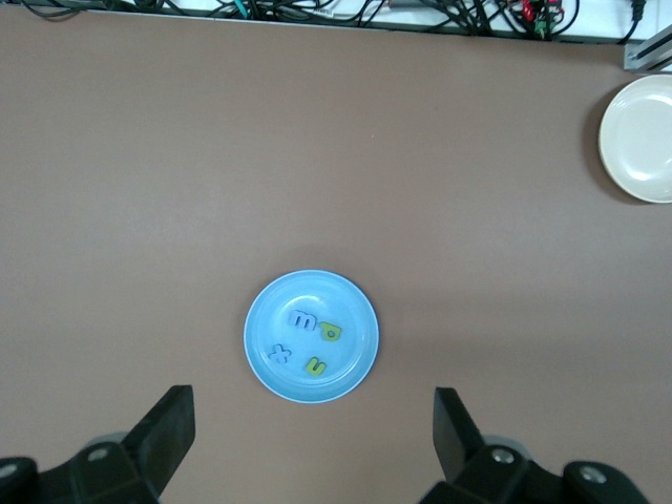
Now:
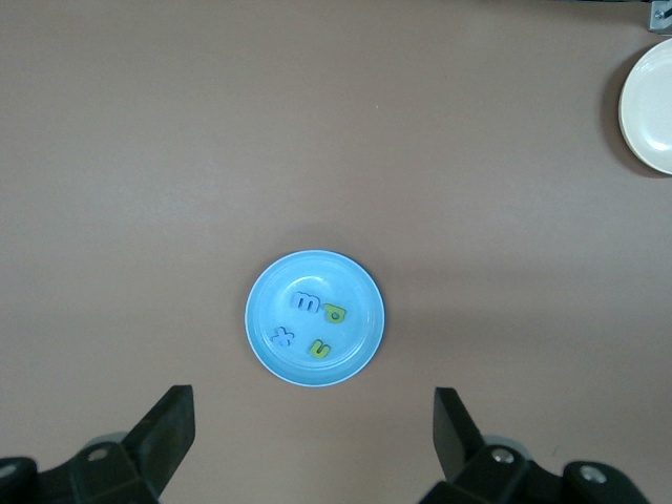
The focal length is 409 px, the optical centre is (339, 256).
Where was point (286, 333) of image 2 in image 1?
[283, 350]
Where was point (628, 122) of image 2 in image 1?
[608, 153]
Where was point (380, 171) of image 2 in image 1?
[375, 196]
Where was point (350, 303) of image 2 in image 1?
[345, 322]
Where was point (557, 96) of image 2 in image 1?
[540, 128]
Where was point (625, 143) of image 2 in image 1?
[606, 172]
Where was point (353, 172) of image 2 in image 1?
[349, 197]
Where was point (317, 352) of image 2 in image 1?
[313, 369]
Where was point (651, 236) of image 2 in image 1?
[634, 260]
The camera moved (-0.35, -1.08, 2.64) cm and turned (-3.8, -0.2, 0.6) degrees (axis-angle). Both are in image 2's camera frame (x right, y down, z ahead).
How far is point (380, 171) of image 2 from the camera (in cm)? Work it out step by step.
Same point in image 1: (375, 196)
Lens distortion: small
Without the rotation = (375, 196) rotated by (3.8, 0.2, -0.6) degrees = (376, 168)
Parallax in x = 376 - 380 = -4 px, too small to triangulate
Depth by eye ≈ 60.1 cm
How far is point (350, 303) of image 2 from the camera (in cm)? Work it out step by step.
Same point in image 1: (345, 322)
Lens distortion: small
Without the rotation = (345, 322) rotated by (3.8, 0.2, -0.6) degrees = (347, 294)
Parallax in y = 294 - 303 = -9 px, too small to triangulate
Depth by eye ≈ 60.5 cm
